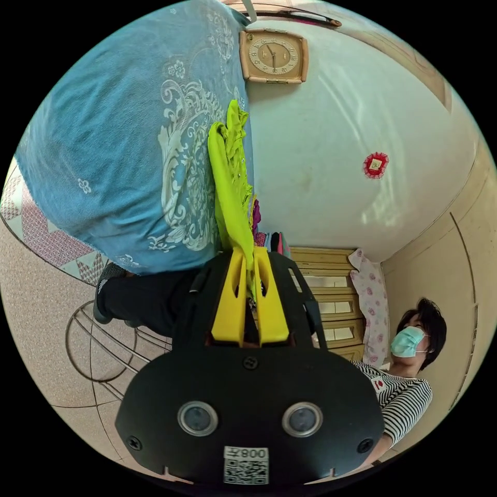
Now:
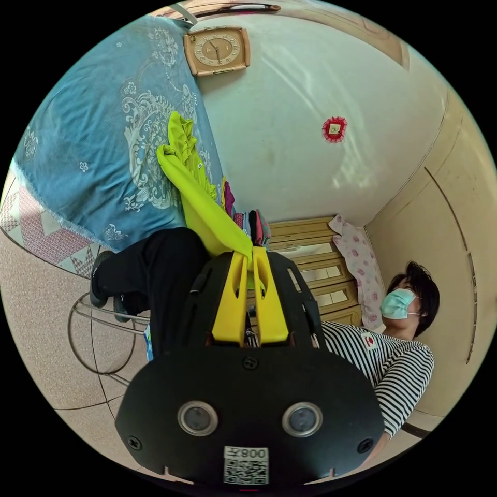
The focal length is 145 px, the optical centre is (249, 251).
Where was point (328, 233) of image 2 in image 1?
[346, 266]
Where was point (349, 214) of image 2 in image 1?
[369, 249]
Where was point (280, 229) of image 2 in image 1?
[299, 254]
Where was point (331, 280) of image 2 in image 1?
[340, 315]
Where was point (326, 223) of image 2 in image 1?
[346, 256]
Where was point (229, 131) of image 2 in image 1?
[270, 148]
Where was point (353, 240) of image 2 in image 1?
[370, 278]
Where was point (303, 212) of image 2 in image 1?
[325, 241]
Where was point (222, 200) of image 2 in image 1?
[250, 219]
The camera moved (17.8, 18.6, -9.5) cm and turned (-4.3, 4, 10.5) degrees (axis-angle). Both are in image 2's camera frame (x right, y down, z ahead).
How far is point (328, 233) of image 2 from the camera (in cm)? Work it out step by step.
Same point in image 1: (346, 266)
Lens distortion: too large to triangulate
Depth ≈ 342.7 cm
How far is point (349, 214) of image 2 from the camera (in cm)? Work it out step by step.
Same point in image 1: (369, 249)
Lens distortion: too large to triangulate
Depth ≈ 352.9 cm
